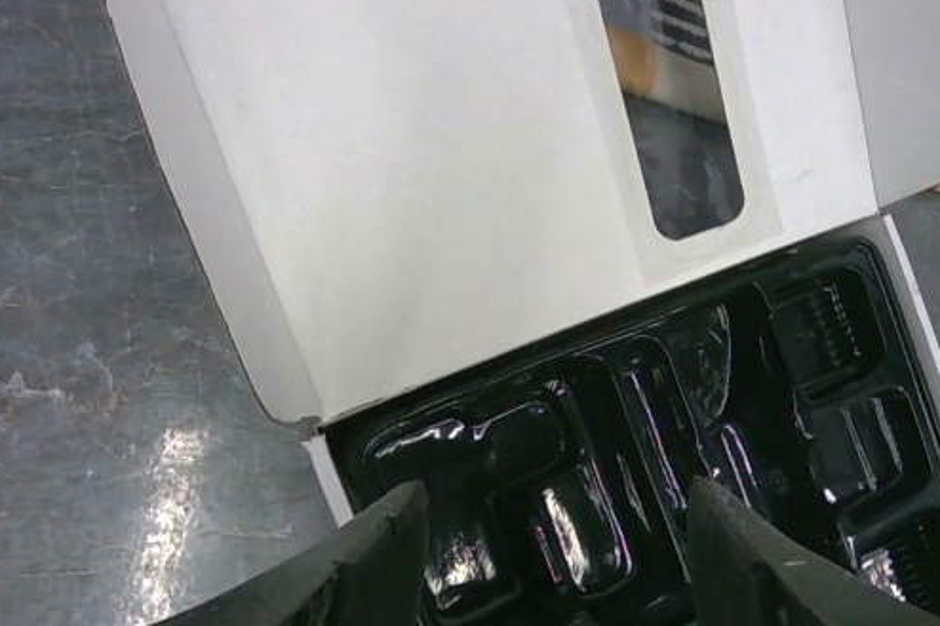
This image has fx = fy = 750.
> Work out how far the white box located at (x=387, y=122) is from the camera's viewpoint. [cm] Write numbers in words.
twenty-five centimetres
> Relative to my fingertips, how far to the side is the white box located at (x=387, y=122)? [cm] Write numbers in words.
left: six centimetres
